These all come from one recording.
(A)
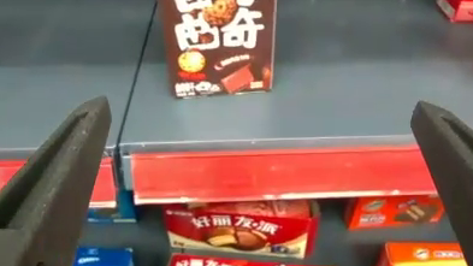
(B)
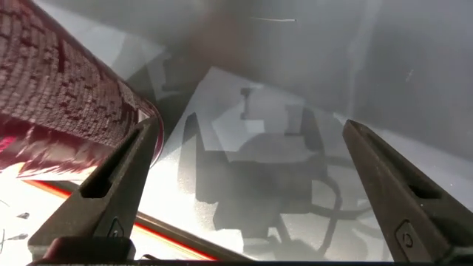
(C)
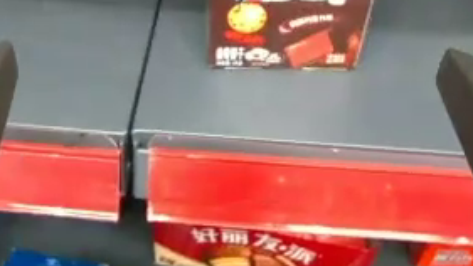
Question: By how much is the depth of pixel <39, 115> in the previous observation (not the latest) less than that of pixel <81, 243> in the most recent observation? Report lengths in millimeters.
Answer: 598

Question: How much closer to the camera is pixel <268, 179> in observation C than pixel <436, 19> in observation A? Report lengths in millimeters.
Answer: 157

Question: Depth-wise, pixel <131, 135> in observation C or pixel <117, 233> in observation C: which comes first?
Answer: pixel <131, 135> in observation C

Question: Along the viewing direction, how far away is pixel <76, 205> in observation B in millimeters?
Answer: 71

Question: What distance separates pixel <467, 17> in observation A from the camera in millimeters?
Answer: 433

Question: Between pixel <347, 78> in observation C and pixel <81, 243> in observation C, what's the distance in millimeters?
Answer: 467

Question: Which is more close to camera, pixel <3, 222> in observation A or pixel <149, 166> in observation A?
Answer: pixel <3, 222> in observation A

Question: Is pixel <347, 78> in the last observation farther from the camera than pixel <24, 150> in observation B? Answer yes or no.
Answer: Yes.

